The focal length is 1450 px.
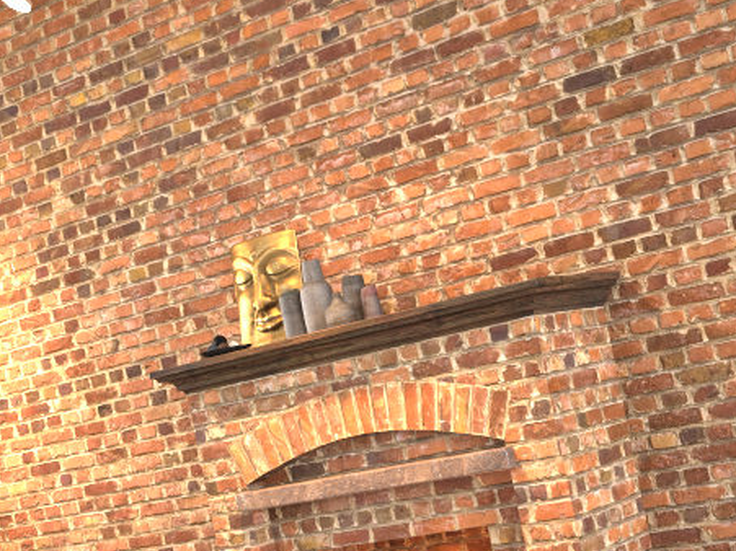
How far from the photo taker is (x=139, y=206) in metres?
7.26

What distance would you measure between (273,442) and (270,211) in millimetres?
1194

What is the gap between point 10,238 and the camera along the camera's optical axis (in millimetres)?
7838

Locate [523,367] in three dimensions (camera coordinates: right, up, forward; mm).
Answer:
(574, -341, 5333)

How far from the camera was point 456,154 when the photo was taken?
20.1ft

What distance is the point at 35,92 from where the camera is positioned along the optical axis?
7662 mm

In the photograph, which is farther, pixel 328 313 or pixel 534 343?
pixel 328 313

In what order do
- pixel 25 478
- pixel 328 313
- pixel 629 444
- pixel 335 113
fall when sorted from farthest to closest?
pixel 25 478 → pixel 335 113 → pixel 328 313 → pixel 629 444

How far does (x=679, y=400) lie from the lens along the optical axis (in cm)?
554

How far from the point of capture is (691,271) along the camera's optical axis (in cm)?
549

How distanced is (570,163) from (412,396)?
1.13 m

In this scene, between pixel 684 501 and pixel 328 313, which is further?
pixel 328 313

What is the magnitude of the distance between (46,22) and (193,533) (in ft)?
8.75

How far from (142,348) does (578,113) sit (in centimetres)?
267

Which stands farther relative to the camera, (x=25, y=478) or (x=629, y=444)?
(x=25, y=478)

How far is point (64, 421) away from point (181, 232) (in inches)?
51.7

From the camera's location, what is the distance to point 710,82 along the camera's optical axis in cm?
541

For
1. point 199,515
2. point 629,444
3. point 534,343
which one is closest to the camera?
point 534,343

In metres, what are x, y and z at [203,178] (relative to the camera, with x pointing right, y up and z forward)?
(-0.77, 0.45, 7.00)

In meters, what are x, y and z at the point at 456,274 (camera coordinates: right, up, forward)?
(0.38, 0.00, 6.15)

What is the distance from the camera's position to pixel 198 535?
7.14 m

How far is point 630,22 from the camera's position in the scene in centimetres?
561

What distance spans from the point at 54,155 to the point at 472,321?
3.03 meters
